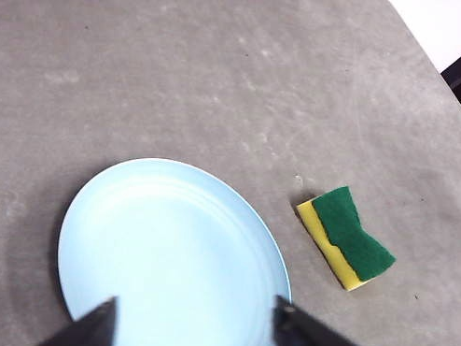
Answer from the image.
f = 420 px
<question>Cropping away the half of the image with the sponge, which half would be kept, left or right?</question>
<answer>left</answer>
<question>If a vertical line through the gripper splits the frame and I delete the piece holding the sponge, is it the right or left piece that gets deleted?</question>
<answer>right</answer>
<question>Dragging the plate at [158, 236] to the left in the image: toward the centre or away from the centre?</question>
<answer>away from the centre</answer>
